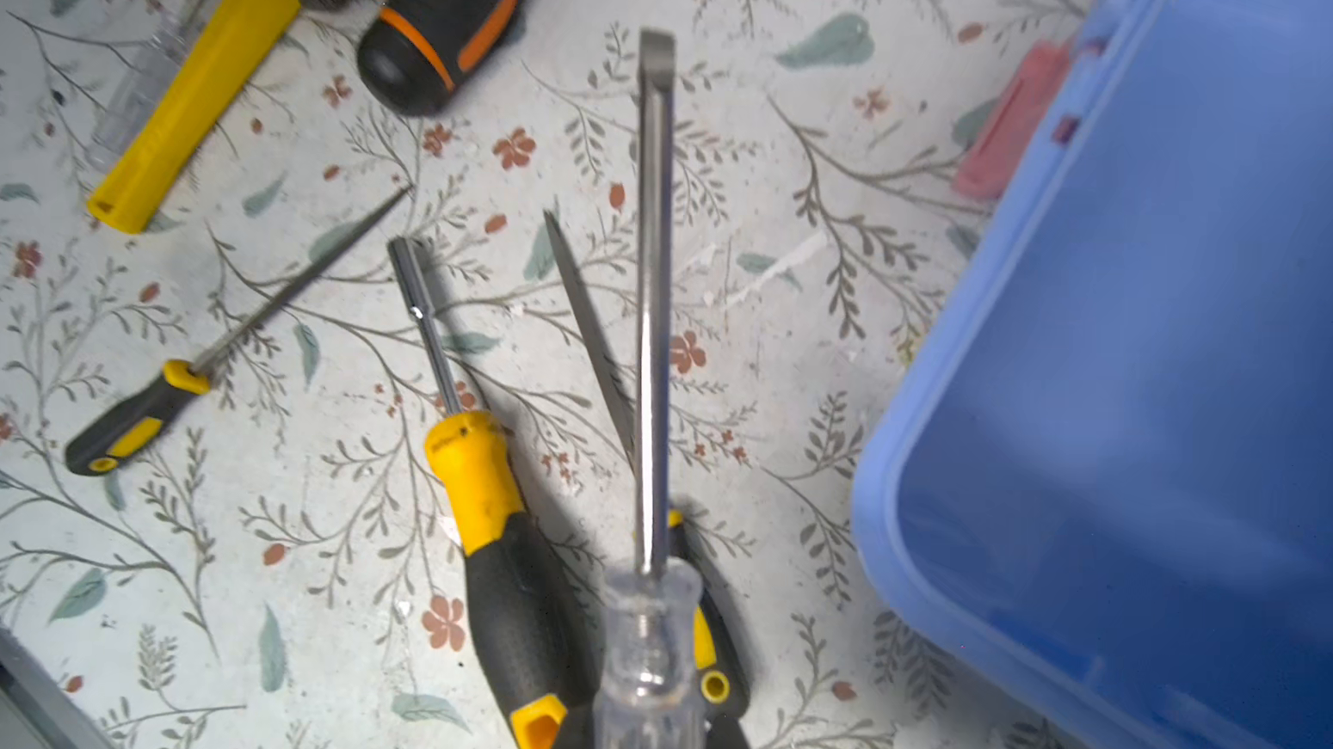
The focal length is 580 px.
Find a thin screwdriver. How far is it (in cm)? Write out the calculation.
Pixel: (129, 426)
Edge pixels: (72, 471), (382, 219)
Size in the image = sqrt((382 - 72)^2 + (471 - 219)^2) = 400 px
True size ≈ 15.5 cm
Depth = focal length * true size / size in the image = 580 * 15.5 / 400 = 22.5 cm
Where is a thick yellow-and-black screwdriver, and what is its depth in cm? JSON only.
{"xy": [531, 645], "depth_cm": 16.6}
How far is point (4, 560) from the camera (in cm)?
25.6
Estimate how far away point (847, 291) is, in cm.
19.0
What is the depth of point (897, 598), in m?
0.110
